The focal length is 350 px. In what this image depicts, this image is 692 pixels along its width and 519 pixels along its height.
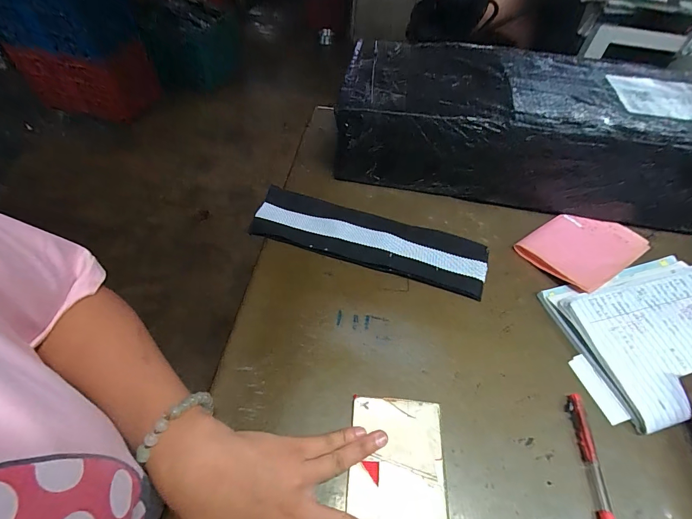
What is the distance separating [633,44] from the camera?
39.89 inches

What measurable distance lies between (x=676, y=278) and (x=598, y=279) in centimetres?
8.0

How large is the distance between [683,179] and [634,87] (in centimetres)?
13.3

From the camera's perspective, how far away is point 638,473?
0.959 ft

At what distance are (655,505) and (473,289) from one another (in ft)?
0.742

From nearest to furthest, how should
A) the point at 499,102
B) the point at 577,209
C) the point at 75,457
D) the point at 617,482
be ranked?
the point at 75,457 < the point at 617,482 < the point at 499,102 < the point at 577,209

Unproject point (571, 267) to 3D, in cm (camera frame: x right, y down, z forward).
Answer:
(26.9, 1.0, 41.4)

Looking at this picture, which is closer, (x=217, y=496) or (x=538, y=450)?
(x=217, y=496)

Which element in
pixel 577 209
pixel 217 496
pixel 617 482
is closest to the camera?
pixel 217 496

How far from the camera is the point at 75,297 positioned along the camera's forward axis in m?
0.294

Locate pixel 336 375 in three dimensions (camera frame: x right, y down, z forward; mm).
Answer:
(-9, 111, 330)

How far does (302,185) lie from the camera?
0.536 m

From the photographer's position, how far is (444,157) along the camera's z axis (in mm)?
433

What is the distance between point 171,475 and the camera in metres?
0.224

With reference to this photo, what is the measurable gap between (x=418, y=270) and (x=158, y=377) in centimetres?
27.7

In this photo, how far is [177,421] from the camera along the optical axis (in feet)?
0.774

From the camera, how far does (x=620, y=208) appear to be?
452 mm

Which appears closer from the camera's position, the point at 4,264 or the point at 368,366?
the point at 4,264

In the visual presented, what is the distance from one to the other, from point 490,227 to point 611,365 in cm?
23.2

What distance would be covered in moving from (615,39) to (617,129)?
916 mm

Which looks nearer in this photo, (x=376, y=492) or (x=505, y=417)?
(x=376, y=492)

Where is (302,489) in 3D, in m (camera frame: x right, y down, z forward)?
(-0.031, 0.161, 0.243)

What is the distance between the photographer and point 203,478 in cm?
22.5
